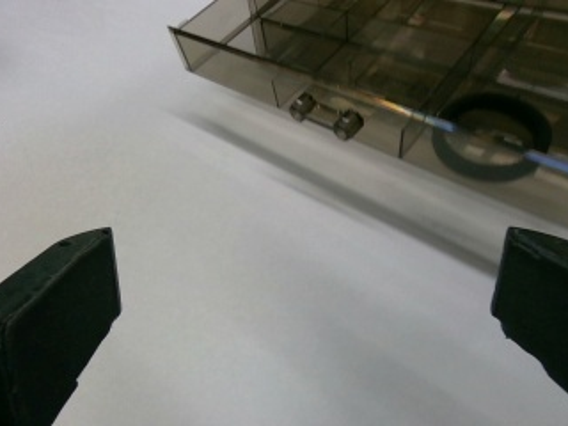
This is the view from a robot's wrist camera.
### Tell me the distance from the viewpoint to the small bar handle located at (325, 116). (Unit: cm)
Maybe 17.6 centimetres.

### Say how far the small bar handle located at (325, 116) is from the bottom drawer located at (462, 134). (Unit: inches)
Looks like 2.3 inches.

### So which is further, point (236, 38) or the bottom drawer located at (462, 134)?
The farther one is point (236, 38).

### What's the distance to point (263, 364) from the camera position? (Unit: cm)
I'd estimate 16.0 centimetres.

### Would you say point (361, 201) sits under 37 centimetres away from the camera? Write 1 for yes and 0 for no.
1

